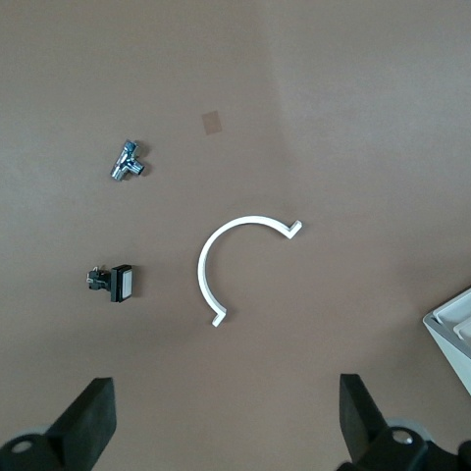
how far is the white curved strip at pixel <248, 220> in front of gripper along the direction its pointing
About 39.6 cm, forward only.
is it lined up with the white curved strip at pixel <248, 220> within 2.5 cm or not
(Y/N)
N.
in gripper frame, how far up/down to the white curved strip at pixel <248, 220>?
Move 5.6 cm up.
